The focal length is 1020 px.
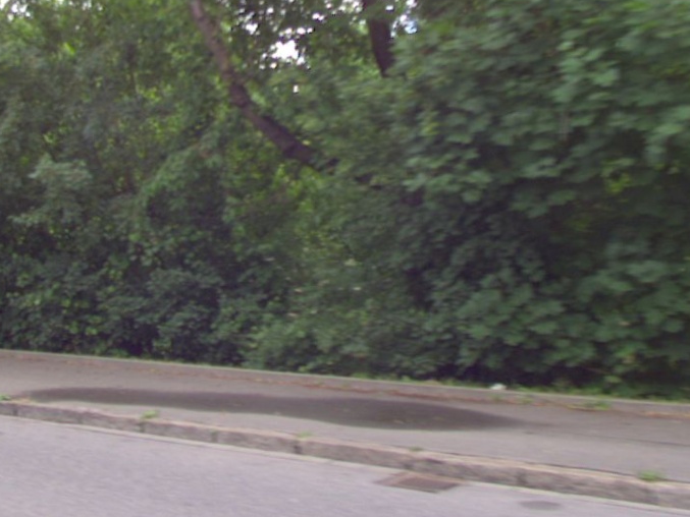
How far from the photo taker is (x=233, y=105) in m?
13.9

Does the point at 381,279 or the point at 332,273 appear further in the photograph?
the point at 381,279

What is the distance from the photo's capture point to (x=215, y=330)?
43.1 feet

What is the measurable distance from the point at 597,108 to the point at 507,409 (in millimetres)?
2584

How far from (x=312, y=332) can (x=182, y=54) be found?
4.61 meters

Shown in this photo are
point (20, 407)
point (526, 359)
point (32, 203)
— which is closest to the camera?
point (20, 407)

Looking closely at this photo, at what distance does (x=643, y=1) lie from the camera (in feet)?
26.7

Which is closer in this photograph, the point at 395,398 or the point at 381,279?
the point at 395,398

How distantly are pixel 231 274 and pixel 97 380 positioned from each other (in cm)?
299

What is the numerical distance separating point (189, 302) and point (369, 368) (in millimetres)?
2578

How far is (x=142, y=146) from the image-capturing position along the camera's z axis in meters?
13.6

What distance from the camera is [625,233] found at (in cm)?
965

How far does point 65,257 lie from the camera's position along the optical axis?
13.8 metres

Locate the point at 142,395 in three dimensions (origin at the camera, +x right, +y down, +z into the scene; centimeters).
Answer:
(-205, 135, 1006)

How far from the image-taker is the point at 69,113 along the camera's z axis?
12519mm

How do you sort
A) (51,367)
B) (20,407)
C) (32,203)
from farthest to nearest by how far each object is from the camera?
(32,203) → (51,367) → (20,407)

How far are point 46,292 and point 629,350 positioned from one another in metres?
7.57

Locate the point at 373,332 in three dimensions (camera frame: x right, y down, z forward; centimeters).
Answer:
(29, 81, 1169)

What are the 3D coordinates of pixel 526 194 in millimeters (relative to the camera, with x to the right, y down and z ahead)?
(1557, -548, 9369)

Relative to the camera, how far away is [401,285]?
12.3m

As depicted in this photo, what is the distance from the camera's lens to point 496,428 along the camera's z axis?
10237 mm

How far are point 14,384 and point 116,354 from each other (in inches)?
111
